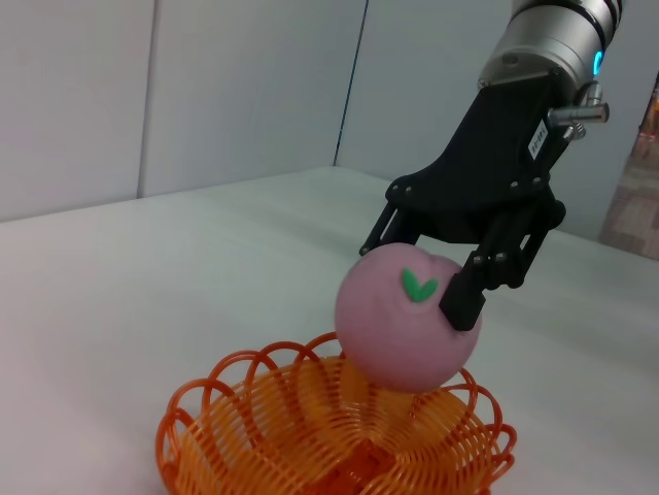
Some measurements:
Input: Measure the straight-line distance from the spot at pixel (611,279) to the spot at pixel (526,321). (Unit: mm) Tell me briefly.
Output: My estimate is 188 millimetres.
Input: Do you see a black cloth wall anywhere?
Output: no
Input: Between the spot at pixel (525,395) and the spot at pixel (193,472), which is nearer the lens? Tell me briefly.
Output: Closer: the spot at pixel (193,472)
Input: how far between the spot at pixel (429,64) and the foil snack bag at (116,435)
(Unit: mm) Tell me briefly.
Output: This photo doesn't show any foil snack bag.
